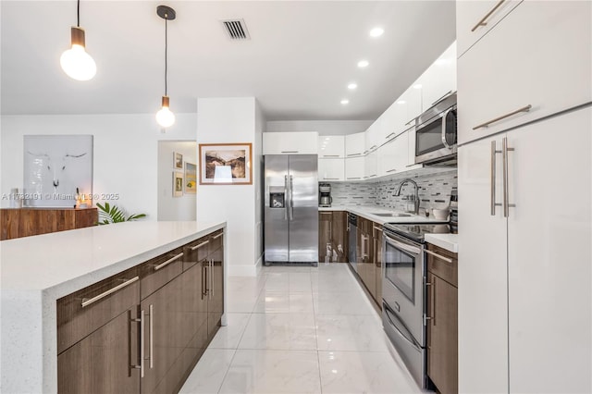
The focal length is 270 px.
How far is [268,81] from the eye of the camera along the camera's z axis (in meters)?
3.40

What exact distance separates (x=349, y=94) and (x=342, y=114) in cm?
95

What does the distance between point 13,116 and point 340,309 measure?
22.0 ft

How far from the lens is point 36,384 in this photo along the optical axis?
0.66 m

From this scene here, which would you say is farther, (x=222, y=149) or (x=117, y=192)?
(x=117, y=192)

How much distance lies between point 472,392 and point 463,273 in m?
0.50

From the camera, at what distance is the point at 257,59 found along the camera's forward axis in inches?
112

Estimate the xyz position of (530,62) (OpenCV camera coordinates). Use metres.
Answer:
(0.76, -0.44, 0.86)

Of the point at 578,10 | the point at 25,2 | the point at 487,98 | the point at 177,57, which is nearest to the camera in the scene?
the point at 578,10

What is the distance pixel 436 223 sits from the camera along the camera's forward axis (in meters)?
2.32

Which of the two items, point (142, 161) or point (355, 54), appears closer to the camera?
point (355, 54)

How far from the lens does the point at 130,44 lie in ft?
8.48

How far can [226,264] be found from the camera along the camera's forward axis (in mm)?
2459

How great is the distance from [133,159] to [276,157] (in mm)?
2757

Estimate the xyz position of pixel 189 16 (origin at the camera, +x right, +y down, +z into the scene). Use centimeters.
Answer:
(-86, -145, 214)

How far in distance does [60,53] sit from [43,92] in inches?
65.8

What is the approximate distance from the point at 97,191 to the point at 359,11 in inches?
207

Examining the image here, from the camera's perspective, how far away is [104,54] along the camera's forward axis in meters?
2.77

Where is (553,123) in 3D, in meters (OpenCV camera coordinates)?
(0.76, -0.22, 0.79)

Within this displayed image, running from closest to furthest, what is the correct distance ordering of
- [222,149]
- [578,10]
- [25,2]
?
[578,10]
[25,2]
[222,149]

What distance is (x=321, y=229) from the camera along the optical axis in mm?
4566

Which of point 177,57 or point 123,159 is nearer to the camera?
point 177,57

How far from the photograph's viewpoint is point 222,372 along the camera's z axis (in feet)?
5.81
